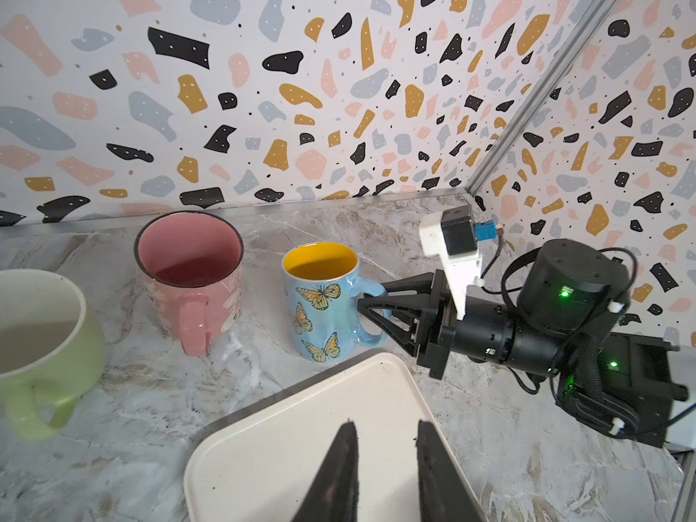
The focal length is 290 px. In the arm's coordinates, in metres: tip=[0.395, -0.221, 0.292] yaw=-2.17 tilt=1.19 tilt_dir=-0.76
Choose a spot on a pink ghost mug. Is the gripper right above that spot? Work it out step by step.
Pink ghost mug: at (187, 247)
Spot straight below the gripper: (280, 509)
Offset right in the picture ≈ -0.153 m
Offset up in the picture ≈ 0.203 m
Picture right, in the arm's axes = (cos(yaw), sin(yaw)) = (cos(-2.17), sin(-2.17)) = (-0.564, -0.826)
Picture up, in the arm's axes = (-sin(yaw), cos(yaw)) = (0.826, -0.564)
Move = offset right × picture right + offset up × picture up = -0.153 × (-0.564, -0.826) + 0.203 × (0.826, -0.564) = (0.254, 0.012) m
Goal = tip + move = (0.395, -0.221) + (0.254, 0.012) = (0.649, -0.209) m
Length of the move = √(0.254² + 0.012²) = 0.254 m
Lined up (within 0.02 m)? 0.254 ≥ 0.02, so no
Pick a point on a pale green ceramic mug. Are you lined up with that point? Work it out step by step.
Pale green ceramic mug: at (51, 366)
Spot straight below the gripper: (280, 509)
Offset right in the picture ≈ -0.190 m
Offset up in the picture ≈ 0.070 m
Picture right, in the arm's axes = (cos(yaw), sin(yaw)) = (cos(-2.17), sin(-2.17)) = (-0.564, -0.826)
Picture up, in the arm's axes = (-sin(yaw), cos(yaw)) = (0.826, -0.564)
Move = offset right × picture right + offset up × picture up = -0.190 × (-0.564, -0.826) + 0.070 × (0.826, -0.564) = (0.165, 0.117) m
Goal = tip + move = (0.395, -0.221) + (0.165, 0.117) = (0.560, -0.104) m
Length of the move = √(0.165² + 0.117²) = 0.202 m
Lined up (within 0.02 m)? 0.202 ≥ 0.02, so no
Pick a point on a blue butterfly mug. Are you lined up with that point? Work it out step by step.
Blue butterfly mug: at (321, 267)
Spot straight below the gripper: (280, 509)
Offset right in the picture ≈ -0.013 m, ignoring height (the point only appears right of the landing spot because of the viewpoint)
Offset up in the picture ≈ 0.209 m
Picture right, in the arm's axes = (cos(yaw), sin(yaw)) = (cos(-2.17), sin(-2.17)) = (-0.564, -0.826)
Picture up, in the arm's axes = (-sin(yaw), cos(yaw)) = (0.826, -0.564)
Move = offset right × picture right + offset up × picture up = -0.013 × (-0.564, -0.826) + 0.209 × (0.826, -0.564) = (0.180, -0.107) m
Goal = tip + move = (0.395, -0.221) + (0.180, -0.107) = (0.575, -0.328) m
Length of the move = √(0.180² + (-0.107)²) = 0.209 m
Lined up (within 0.02 m)? 0.209 ≥ 0.02, so no
